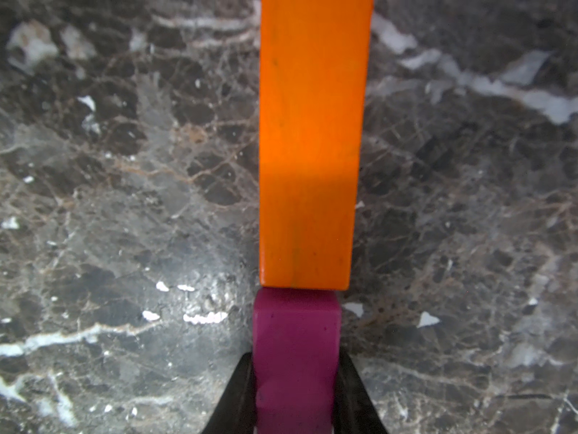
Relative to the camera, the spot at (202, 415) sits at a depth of 0.105 m.
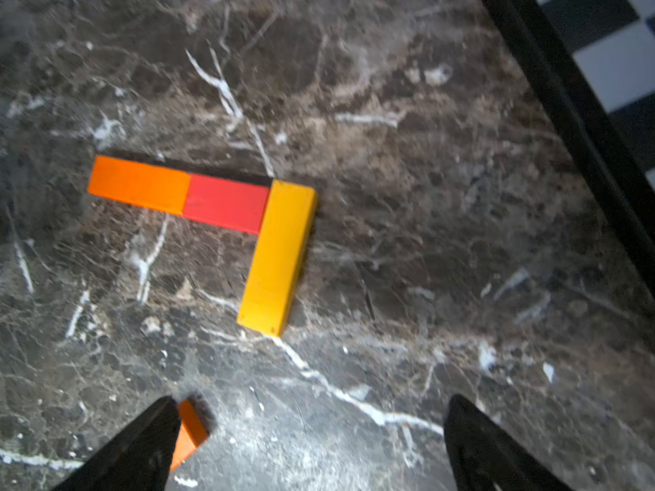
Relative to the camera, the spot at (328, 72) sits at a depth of 0.200 m.
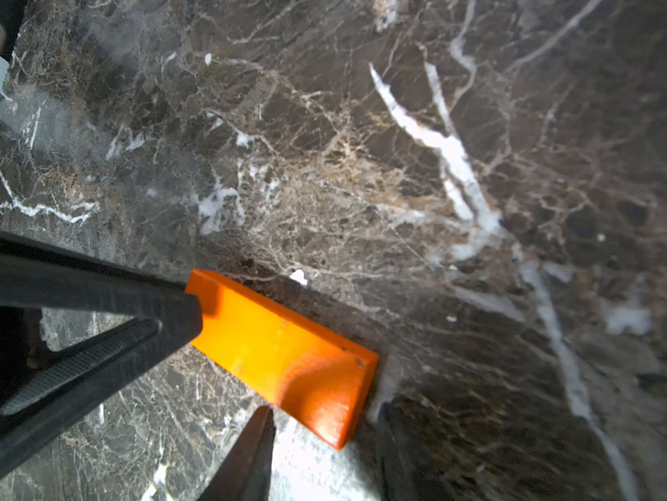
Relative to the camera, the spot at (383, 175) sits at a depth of 0.110 m.
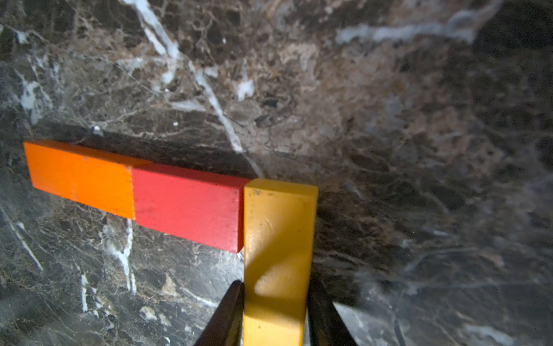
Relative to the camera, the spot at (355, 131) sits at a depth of 0.077 m.
